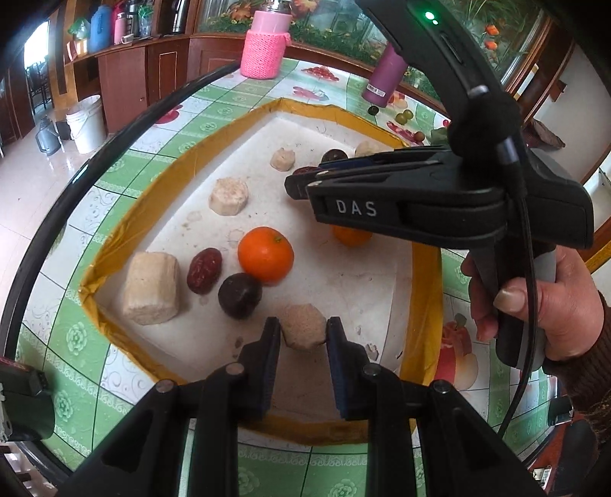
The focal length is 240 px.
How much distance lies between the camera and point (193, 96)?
0.250 m

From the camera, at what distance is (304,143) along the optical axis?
0.245m

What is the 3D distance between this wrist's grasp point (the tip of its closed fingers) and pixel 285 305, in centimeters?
2.2

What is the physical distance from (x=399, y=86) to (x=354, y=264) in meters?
1.254

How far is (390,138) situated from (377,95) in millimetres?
277

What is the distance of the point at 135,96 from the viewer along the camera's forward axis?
83.6 cm

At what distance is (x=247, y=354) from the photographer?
8.5cm

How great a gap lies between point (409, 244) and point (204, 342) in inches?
6.91

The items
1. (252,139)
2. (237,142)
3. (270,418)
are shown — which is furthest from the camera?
(252,139)

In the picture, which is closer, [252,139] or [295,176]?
[295,176]

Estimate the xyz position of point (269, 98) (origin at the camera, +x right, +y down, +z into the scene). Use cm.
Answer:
(-5.0, -25.7, 29.7)

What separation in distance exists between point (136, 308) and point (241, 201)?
10.4cm

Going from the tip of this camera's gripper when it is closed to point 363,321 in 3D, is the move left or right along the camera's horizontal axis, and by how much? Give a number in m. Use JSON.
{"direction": "right", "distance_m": 0.044}

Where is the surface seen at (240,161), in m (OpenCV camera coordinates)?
(-0.058, -0.096, 0.202)

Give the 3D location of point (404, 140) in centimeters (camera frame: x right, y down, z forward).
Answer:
(18.6, -22.0, 35.1)

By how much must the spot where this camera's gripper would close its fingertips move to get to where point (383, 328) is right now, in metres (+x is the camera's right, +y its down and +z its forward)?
(0.059, 0.012, 0.027)

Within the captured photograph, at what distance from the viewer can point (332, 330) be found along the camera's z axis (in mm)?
106

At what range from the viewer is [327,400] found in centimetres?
12.3

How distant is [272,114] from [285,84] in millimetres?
186

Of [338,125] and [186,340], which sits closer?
[186,340]

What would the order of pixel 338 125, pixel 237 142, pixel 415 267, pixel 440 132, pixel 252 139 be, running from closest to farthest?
pixel 415 267
pixel 237 142
pixel 252 139
pixel 338 125
pixel 440 132

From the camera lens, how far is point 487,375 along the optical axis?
0.166 m

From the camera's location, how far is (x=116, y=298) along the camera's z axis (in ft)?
0.369

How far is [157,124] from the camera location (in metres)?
0.205

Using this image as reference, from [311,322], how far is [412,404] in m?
0.068

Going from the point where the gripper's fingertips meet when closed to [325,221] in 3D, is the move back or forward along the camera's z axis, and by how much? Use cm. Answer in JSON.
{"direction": "back", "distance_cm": 3.3}
